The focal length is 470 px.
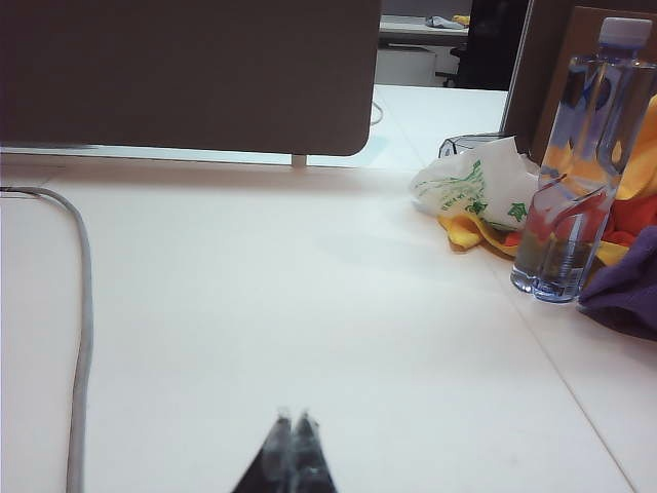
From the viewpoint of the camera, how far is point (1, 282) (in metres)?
0.422

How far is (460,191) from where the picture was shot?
52.9 centimetres

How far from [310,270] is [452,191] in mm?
197

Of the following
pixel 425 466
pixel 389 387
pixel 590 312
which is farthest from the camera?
pixel 590 312

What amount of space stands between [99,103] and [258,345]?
0.445 meters

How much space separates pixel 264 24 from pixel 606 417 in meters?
0.526

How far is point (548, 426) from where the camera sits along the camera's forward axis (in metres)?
0.299

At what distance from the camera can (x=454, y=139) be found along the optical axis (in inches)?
26.24

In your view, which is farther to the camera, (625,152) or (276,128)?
(276,128)

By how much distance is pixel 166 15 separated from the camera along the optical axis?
556mm

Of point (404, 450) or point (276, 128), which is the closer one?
point (404, 450)

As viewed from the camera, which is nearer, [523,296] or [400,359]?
[400,359]

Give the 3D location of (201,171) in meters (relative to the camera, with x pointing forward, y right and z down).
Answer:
(0.697, -0.198, -0.110)

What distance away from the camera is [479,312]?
40.5 centimetres

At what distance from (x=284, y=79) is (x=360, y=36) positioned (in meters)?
0.109

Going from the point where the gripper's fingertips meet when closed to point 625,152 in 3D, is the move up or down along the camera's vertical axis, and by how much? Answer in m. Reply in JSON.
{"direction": "up", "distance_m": 0.107}

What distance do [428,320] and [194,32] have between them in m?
0.441

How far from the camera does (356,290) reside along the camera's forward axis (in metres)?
0.428

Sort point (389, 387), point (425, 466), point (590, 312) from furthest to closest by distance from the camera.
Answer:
point (590, 312) > point (389, 387) > point (425, 466)

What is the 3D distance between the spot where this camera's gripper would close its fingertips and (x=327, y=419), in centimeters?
21.5

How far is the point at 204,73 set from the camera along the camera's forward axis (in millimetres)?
595

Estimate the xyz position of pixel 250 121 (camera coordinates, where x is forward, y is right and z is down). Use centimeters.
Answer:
(63.2, -11.3, -16.7)

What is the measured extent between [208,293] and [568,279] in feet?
1.041

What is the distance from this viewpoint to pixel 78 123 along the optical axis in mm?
631

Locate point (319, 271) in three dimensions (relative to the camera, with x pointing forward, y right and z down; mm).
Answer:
(455, -14, 26)

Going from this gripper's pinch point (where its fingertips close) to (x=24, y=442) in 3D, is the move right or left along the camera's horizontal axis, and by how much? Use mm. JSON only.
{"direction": "left", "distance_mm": 175}

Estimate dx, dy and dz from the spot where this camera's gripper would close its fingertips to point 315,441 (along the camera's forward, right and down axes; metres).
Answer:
(0.186, -0.002, 0.081)
